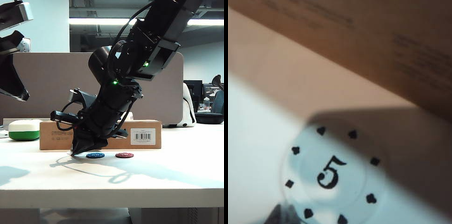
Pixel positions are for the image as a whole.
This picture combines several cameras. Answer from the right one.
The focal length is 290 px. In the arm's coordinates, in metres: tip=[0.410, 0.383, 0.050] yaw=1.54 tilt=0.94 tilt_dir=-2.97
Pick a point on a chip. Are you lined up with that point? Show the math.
Chip: pixel (330, 175)
Spot straight below the gripper: (295, 205)
Error right in the picture ≈ 0.014 m
Error up in the picture ≈ 0.010 m
Picture right, in the arm's axes = (cos(yaw), sin(yaw)) = (cos(1.54), sin(1.54)) = (0.031, 1.000)
Picture up, in the arm's axes = (-sin(yaw), cos(yaw)) = (-1.000, 0.031)
Move = error right × picture right + error up × picture up = 0.014 × (0.031, 1.000) + 0.010 × (-1.000, 0.031) = (-0.010, 0.014) m
New position = tip + move = (0.410, 0.383) + (-0.010, 0.014) = (0.400, 0.397) m
Length of the move = √((-0.010)² + 0.014²) = 0.017 m
Lined up (within 0.02 m)? 0.017 < 0.02, so yes
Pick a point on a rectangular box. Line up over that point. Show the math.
Rectangular box: pixel (390, 38)
Spot straight below the gripper: (295, 205)
Error right in the picture ≈ 0.038 m
Error up in the picture ≈ 0.040 m
Picture right, in the arm's axes = (cos(yaw), sin(yaw)) = (cos(1.54), sin(1.54)) = (0.031, 1.000)
Picture up, in the arm's axes = (-sin(yaw), cos(yaw)) = (-1.000, 0.031)
Move = error right × picture right + error up × picture up = 0.038 × (0.031, 1.000) + 0.040 × (-1.000, 0.031) = (-0.039, 0.039) m
New position = tip + move = (0.410, 0.383) + (-0.039, 0.039) = (0.371, 0.422) m
Length of the move = √((-0.039)² + 0.039²) = 0.055 m
Lined up before the move (within 0.02 m)? 0.055 ≥ 0.02, so no
